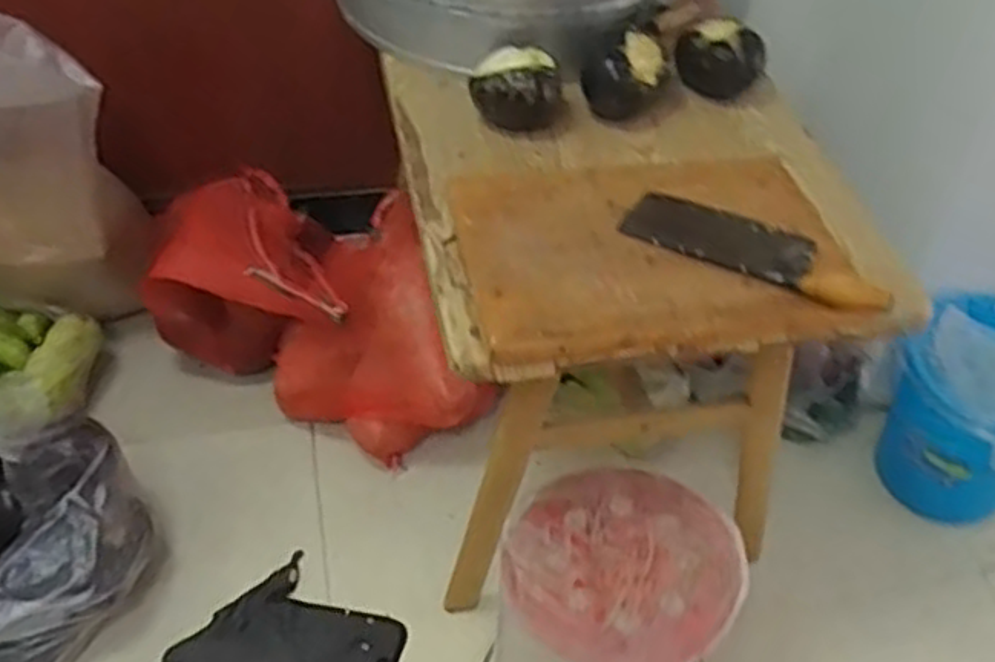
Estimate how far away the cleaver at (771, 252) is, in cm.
112.2
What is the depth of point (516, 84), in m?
1.270
